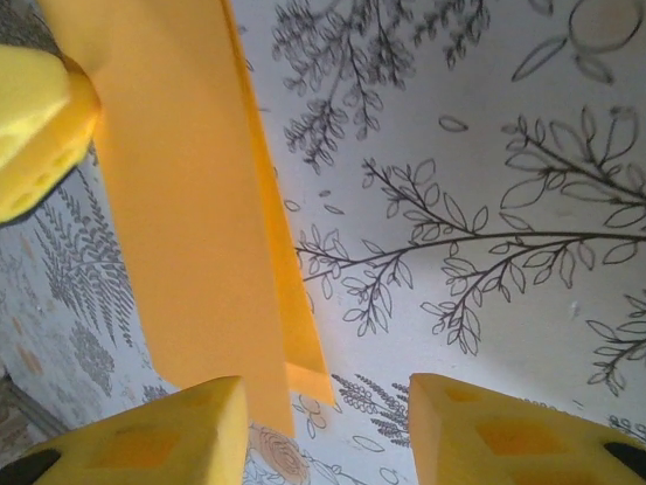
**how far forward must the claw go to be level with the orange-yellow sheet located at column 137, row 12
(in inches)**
3.0 in

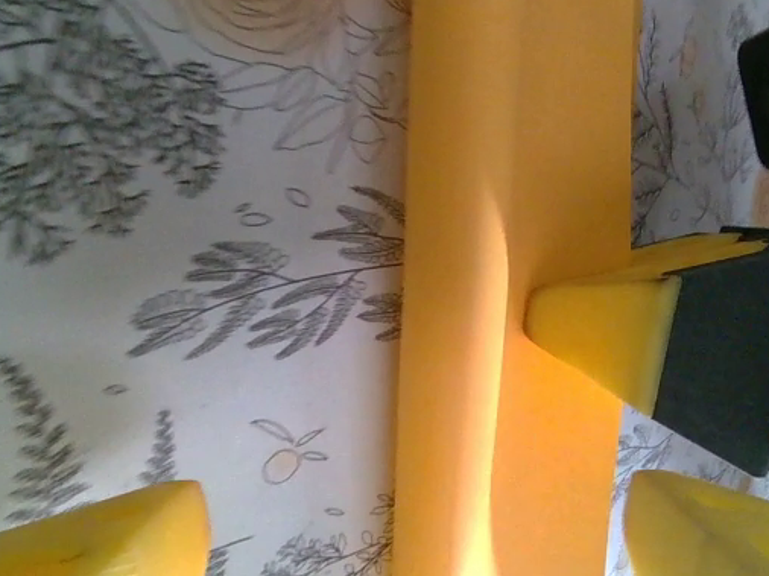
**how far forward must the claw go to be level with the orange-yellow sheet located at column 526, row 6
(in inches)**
3.0 in

